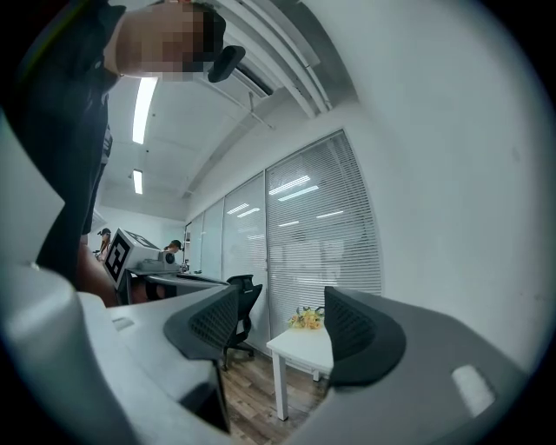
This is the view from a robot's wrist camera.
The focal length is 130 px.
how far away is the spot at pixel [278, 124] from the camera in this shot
1.89 meters

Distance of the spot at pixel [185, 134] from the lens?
2.20 meters

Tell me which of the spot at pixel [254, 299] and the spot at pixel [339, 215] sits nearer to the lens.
the spot at pixel [339, 215]

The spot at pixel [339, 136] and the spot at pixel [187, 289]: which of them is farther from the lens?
the spot at pixel [339, 136]

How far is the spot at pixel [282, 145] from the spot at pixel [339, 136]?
0.80 meters

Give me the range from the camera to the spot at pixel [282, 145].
1.71 meters

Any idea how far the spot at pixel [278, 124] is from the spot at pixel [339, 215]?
1.83 meters

